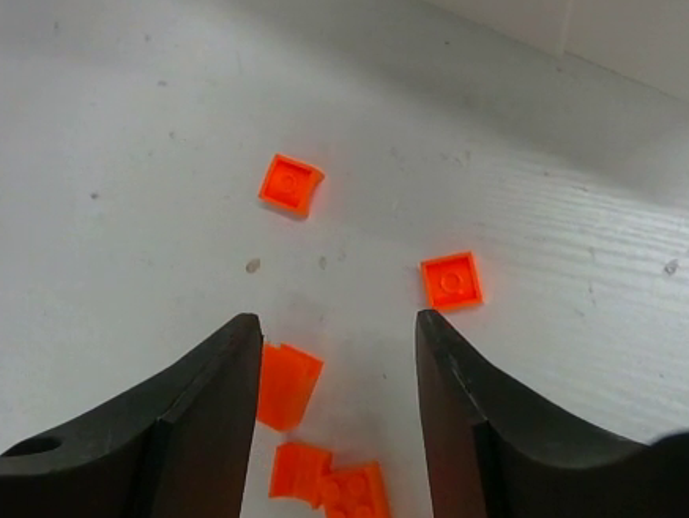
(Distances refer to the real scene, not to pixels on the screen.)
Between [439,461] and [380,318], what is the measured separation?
0.275 feet

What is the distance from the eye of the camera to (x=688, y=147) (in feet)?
0.585

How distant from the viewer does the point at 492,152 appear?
0.636 feet

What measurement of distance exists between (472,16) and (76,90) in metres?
0.152

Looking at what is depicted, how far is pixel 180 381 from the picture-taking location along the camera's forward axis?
0.101 meters

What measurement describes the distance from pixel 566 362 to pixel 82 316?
0.167 metres

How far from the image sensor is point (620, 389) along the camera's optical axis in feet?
0.578

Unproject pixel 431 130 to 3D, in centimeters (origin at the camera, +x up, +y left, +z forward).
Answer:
(4.2, -2.8, 20.0)

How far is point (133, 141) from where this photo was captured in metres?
0.231

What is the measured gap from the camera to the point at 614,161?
18.4 centimetres

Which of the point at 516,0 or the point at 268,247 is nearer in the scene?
the point at 516,0

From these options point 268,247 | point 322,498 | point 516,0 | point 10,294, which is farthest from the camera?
point 10,294

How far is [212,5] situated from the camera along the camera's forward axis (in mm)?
229

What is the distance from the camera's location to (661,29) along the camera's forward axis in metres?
0.141

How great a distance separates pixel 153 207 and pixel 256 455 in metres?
0.094

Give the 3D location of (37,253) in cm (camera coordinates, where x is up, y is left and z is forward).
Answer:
(0.2, 11.6, 23.7)

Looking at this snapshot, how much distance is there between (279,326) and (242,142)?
2.57 inches

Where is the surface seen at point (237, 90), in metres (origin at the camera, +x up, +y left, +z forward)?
(0.060, 0.038, 0.221)

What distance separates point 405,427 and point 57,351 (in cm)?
13.0

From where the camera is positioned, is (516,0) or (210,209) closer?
(516,0)

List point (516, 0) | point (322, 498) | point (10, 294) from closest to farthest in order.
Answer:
1. point (516, 0)
2. point (322, 498)
3. point (10, 294)

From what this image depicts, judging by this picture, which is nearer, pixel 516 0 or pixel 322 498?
pixel 516 0

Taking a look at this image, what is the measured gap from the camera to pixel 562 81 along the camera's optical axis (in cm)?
19.0
